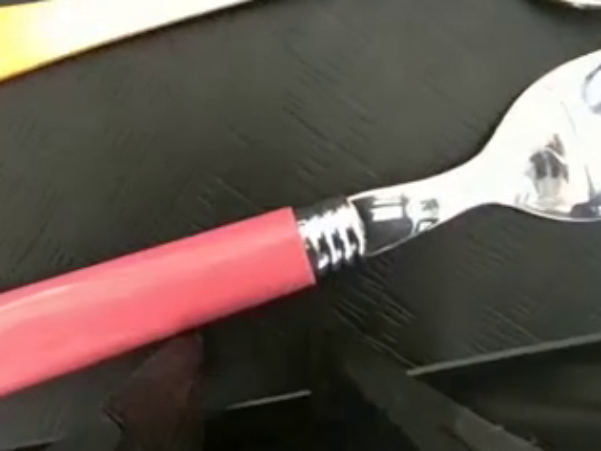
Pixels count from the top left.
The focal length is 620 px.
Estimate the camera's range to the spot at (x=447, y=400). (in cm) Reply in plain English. The spot at (x=447, y=400) sits about 8 cm away.
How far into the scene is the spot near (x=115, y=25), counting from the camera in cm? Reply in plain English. It's about 10 cm away.
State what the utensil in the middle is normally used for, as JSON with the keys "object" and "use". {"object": "utensil", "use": "eating or serving food"}
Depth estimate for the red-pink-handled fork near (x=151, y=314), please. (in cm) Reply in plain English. Depth: 9 cm.
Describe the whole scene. A utensil with a glossy handle and a shiny metal head lies across a dark surface, with its head running out of view on the right. Part of a yellow-orange and pale object shows at the top left, and a bit of something shiny shows at the top right. Dark shapes are visible along the bottom edge.
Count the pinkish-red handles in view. Just one
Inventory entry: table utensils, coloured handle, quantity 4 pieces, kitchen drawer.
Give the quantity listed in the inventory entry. The entry lists a quantity of 4 pieces.
